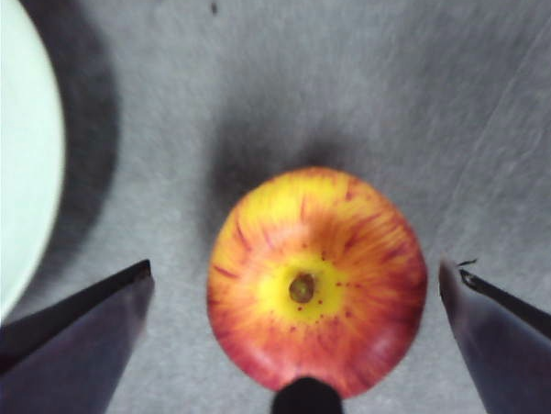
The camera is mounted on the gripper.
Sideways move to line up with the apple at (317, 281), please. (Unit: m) right 0.005
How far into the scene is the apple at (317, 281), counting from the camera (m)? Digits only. 0.120
